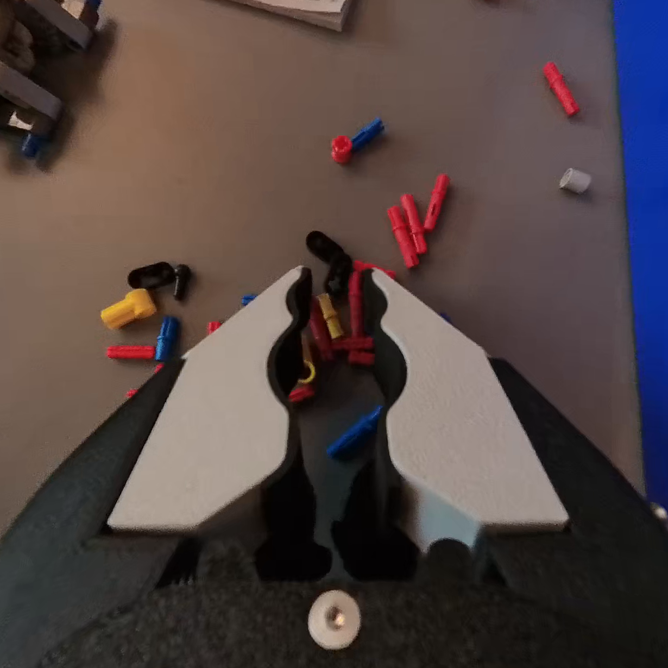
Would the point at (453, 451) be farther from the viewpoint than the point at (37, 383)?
Nope.
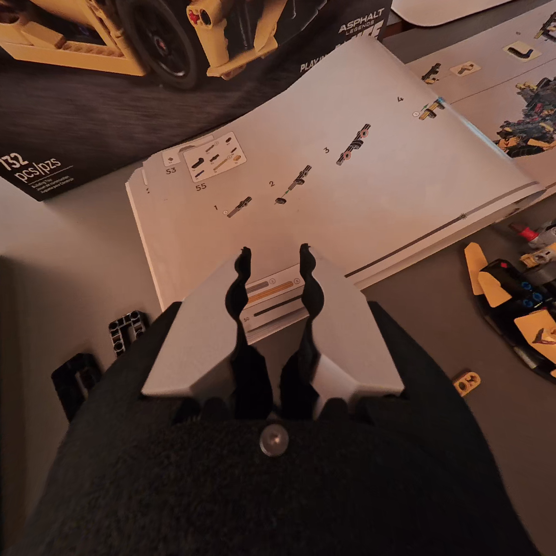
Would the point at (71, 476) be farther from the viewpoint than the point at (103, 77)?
Nope.
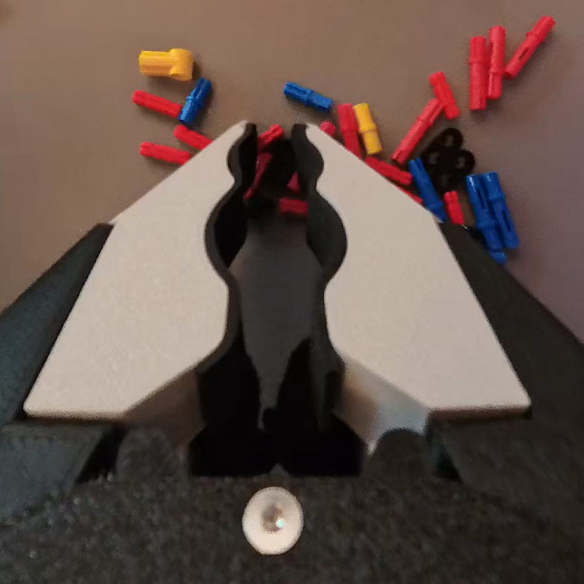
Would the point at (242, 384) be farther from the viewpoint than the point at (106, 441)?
Yep.
